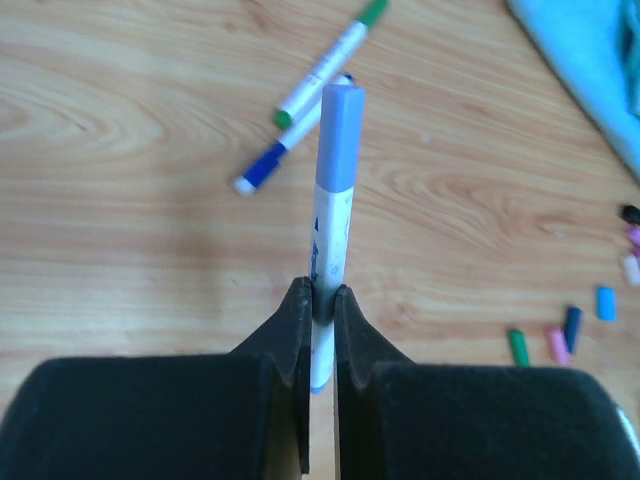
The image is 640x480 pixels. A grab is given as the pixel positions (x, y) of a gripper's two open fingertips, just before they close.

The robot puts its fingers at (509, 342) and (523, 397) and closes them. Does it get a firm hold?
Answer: No

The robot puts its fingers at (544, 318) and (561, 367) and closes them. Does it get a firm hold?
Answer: Yes

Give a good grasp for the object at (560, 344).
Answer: [[535, 366], [586, 301]]

